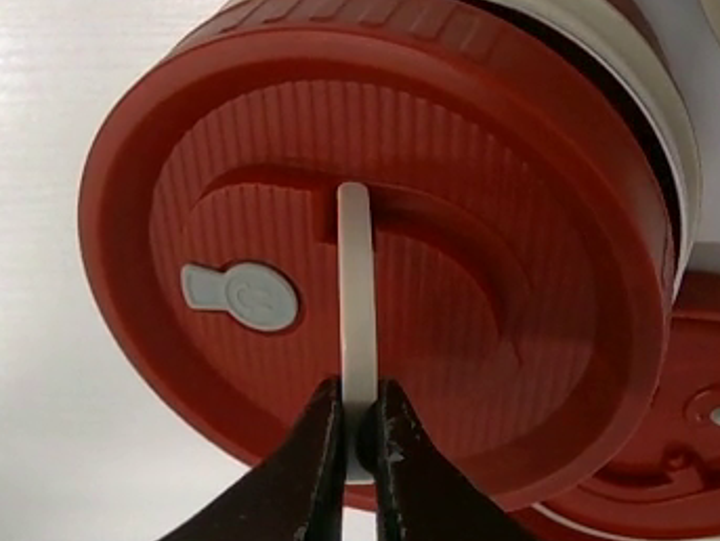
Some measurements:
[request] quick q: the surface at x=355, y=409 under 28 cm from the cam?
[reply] yes
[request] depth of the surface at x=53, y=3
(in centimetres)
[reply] around 21.5 cm
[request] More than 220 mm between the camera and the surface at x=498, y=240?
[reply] no
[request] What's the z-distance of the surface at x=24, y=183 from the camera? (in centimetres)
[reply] around 25.1 cm
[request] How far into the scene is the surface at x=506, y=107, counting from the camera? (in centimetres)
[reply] around 12.3 cm
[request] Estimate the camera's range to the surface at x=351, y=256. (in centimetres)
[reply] around 13.4 cm
